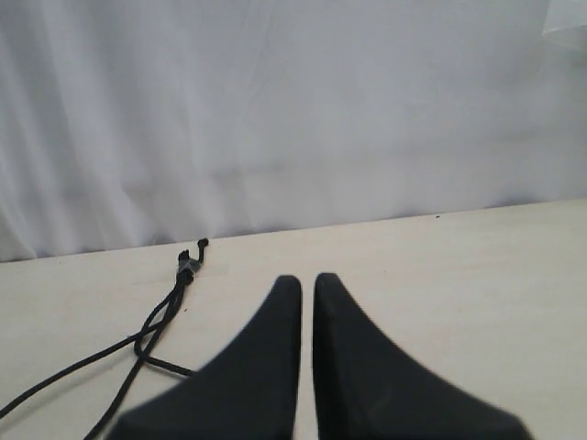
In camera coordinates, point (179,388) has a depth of 6 centimeters.
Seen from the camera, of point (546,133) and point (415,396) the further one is point (546,133).
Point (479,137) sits 69 centimeters from the camera.
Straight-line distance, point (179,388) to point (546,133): 74 centimeters.
